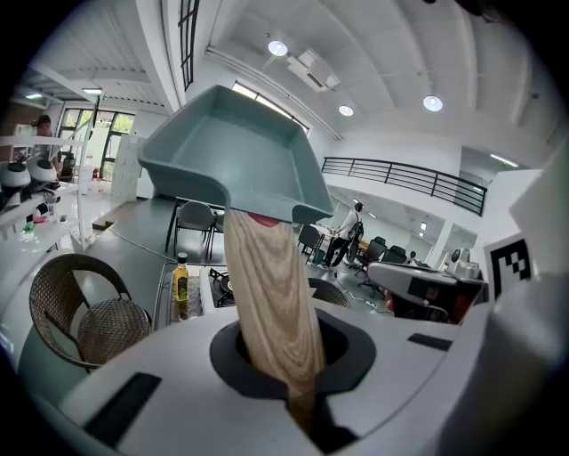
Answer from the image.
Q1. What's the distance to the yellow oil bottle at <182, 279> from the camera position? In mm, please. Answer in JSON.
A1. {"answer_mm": 394}

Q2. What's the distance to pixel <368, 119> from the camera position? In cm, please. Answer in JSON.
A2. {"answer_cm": 405.5}

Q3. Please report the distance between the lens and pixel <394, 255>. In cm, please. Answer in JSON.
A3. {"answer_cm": 254.7}

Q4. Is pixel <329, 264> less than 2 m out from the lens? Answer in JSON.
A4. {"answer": false}

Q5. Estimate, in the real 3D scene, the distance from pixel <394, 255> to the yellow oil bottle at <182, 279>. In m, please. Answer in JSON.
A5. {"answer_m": 3.550}

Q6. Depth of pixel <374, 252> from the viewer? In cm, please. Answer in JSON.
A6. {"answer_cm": 323.6}

